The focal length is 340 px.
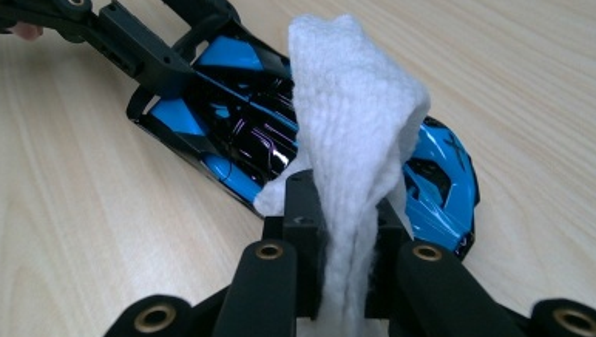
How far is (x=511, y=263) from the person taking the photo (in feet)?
0.41

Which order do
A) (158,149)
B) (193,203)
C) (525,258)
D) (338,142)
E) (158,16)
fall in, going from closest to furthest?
(338,142), (525,258), (193,203), (158,149), (158,16)

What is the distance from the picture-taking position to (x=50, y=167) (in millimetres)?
169

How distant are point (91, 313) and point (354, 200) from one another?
0.376 ft

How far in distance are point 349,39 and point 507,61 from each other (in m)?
0.13

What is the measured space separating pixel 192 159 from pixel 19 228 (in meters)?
0.09

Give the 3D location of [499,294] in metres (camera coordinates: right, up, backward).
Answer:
(0.072, -0.045, -0.120)

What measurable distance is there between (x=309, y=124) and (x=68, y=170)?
0.14 meters

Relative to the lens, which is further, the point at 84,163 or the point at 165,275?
the point at 84,163

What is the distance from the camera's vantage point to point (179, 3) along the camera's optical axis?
0.16 m

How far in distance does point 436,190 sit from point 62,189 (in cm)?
16.7

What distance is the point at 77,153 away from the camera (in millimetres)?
174

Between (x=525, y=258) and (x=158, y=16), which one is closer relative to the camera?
(x=525, y=258)

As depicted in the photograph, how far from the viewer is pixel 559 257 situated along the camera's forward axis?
12.5cm

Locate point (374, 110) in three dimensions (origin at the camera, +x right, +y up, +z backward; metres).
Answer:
(0.019, 0.014, -0.084)

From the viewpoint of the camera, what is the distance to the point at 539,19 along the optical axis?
0.668 feet

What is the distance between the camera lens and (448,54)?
0.19 m

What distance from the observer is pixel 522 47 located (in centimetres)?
19.1

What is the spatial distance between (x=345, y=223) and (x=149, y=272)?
0.10 metres

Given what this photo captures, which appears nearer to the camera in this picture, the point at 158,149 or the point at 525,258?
the point at 525,258

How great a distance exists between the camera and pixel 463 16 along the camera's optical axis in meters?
0.21

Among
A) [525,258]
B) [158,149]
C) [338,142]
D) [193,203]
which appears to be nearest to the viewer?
[338,142]

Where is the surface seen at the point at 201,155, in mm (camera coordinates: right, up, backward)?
(-40, 5, -137)
